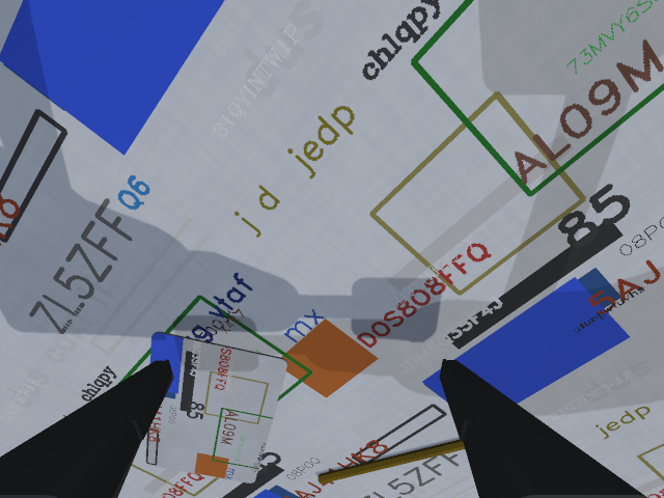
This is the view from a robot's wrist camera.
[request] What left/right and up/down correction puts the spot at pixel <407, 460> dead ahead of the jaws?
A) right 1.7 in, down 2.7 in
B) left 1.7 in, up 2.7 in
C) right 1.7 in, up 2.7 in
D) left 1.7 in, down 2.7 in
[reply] A) right 1.7 in, down 2.7 in
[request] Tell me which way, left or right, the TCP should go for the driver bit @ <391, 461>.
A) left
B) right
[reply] B) right
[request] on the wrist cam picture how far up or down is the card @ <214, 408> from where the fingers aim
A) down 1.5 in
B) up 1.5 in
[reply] A) down 1.5 in
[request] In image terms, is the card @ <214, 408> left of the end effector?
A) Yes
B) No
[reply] A) Yes
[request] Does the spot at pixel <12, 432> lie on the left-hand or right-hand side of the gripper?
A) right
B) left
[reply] B) left
